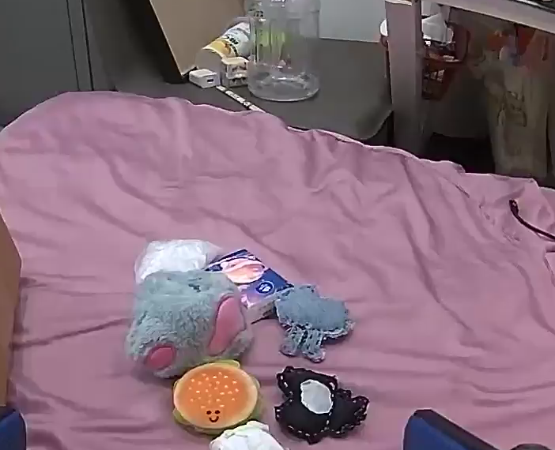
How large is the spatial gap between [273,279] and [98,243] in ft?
0.638

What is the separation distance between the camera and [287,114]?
0.890 m

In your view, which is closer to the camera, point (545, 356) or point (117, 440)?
point (117, 440)

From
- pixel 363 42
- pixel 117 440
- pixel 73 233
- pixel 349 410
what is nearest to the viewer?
pixel 117 440

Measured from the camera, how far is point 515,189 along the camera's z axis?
26.26 inches

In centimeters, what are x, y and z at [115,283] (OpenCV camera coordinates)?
(-15.1, 5.4, 53.8)

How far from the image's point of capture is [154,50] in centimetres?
98.5

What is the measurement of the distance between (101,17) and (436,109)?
0.652m

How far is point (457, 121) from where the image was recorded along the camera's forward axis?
115.8cm

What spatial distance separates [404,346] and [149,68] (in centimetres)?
72.4

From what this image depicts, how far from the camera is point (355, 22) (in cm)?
118.2

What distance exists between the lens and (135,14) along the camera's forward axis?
37.46 inches

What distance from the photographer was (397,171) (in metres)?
0.675

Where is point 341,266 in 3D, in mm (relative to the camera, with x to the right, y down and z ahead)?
(61, 39, 556)

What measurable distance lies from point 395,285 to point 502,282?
0.114 m

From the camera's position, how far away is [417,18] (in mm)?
708

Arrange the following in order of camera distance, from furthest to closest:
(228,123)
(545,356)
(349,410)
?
1. (228,123)
2. (545,356)
3. (349,410)

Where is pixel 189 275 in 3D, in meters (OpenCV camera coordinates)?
(-0.068, 0.039, 0.454)

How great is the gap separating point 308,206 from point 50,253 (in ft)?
0.905

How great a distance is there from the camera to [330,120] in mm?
876

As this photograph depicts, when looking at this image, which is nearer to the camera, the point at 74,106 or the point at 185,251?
the point at 185,251

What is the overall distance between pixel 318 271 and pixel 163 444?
9.01 inches

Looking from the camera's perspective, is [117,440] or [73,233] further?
[73,233]
